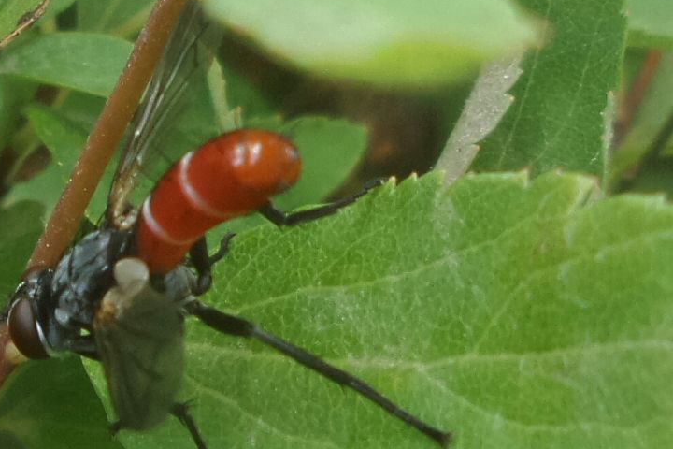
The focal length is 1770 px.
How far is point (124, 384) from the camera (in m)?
0.052
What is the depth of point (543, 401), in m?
0.046
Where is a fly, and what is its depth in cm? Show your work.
Pixel: (170, 260)
Edge pixels: (132, 428), (217, 30)
Span in the image = sqrt((217 - 132)**2 + (428 - 30)**2) = 407 px
Real span ~ 1.3 cm
Distance from the camera = focal length * real span / span in the image = 1770 * 1.3 / 407 = 5.7 cm
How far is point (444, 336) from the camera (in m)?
0.048
